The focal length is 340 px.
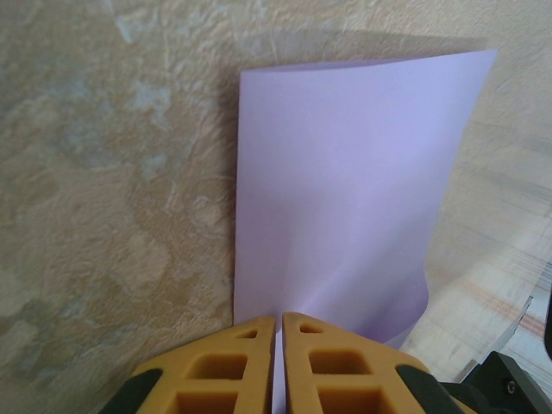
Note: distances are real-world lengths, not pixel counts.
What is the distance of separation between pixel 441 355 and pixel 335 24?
0.932ft

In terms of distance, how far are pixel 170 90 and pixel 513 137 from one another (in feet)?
0.571

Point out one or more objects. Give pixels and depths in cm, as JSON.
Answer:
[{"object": "paper", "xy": [345, 198], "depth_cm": 9.0}]

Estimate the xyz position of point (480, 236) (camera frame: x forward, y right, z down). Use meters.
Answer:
(0.197, 0.123, 0.019)

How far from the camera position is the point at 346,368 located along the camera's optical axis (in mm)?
72

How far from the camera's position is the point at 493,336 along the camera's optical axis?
44.5 centimetres

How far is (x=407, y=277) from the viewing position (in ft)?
0.483

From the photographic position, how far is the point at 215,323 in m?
0.078

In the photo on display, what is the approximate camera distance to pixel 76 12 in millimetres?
40

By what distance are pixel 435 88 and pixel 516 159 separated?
0.397 feet

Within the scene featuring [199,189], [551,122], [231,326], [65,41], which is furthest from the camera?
[551,122]

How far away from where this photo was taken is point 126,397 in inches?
2.20

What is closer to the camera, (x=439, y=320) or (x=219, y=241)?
(x=219, y=241)

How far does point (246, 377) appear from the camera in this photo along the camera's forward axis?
2.40 inches

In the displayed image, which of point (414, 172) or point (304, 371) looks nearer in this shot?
point (304, 371)

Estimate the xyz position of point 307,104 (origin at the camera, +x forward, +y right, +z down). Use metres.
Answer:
(0.066, 0.007, -0.020)

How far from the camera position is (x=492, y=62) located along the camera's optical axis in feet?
0.374
